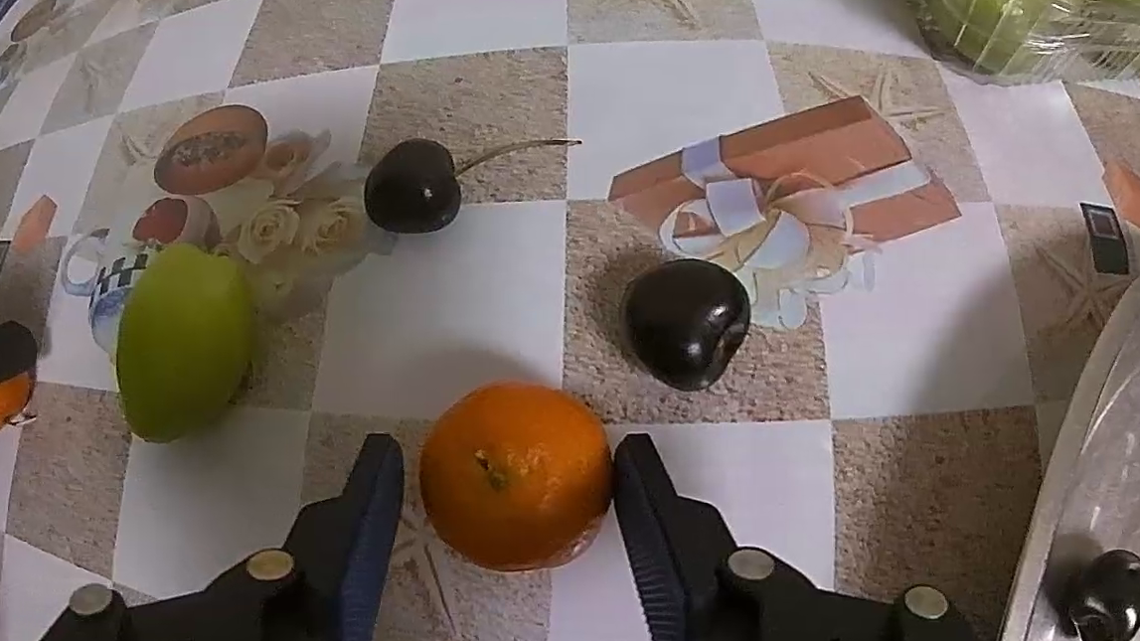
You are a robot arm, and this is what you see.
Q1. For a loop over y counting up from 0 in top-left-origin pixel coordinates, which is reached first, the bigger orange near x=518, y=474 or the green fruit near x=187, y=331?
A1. the green fruit

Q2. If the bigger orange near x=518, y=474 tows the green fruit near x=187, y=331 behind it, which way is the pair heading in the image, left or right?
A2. right

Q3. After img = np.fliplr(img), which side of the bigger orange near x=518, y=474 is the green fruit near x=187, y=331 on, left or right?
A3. right

